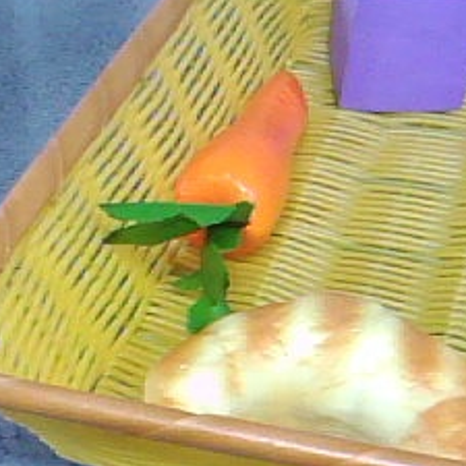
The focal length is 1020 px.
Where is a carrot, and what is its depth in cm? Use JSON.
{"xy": [243, 166], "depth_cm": 38.0}
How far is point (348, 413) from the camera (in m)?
0.300
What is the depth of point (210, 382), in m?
0.306
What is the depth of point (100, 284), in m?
0.353
